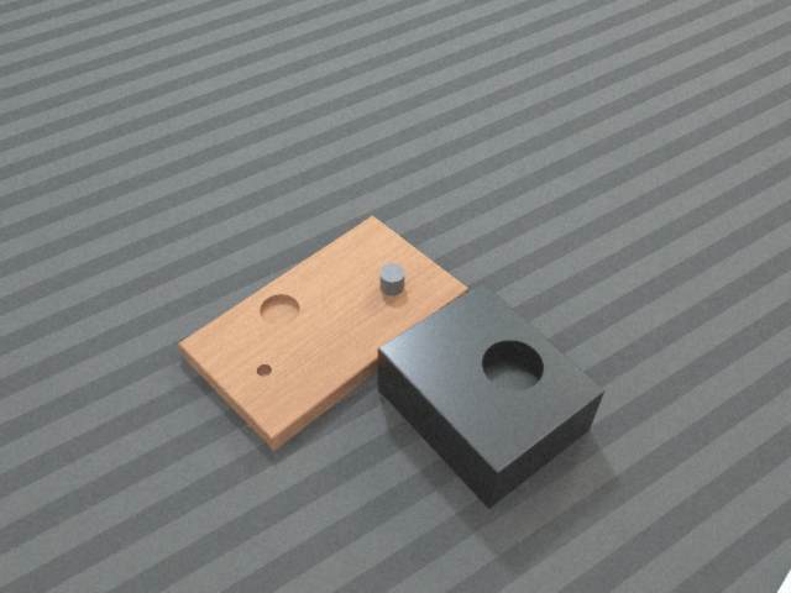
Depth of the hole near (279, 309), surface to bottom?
0.4 centimetres
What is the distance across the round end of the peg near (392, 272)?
1.0 centimetres
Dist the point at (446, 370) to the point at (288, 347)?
6.7 centimetres
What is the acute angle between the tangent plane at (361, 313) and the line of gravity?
90°
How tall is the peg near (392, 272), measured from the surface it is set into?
0.9 centimetres
